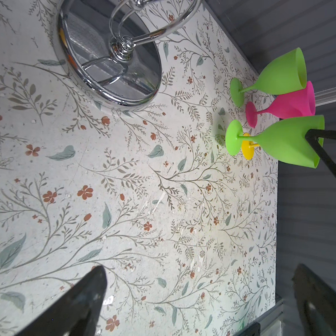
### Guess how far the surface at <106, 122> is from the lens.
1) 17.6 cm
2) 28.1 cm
2) 28.1 cm

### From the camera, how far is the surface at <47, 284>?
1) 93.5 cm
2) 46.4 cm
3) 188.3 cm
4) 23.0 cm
4) 23.0 cm

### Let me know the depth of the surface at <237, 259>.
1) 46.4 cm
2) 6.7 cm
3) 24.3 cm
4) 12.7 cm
1) 46.4 cm

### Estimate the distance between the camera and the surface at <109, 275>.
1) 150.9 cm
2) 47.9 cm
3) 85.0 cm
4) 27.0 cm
4) 27.0 cm

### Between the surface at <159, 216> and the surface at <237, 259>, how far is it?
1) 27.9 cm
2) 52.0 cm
1) 27.9 cm

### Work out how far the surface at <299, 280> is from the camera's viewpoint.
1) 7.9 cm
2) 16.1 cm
1) 7.9 cm

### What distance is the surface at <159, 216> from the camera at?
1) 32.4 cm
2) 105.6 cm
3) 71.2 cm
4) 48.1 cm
1) 32.4 cm

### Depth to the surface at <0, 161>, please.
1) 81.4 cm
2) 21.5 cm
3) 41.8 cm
2) 21.5 cm

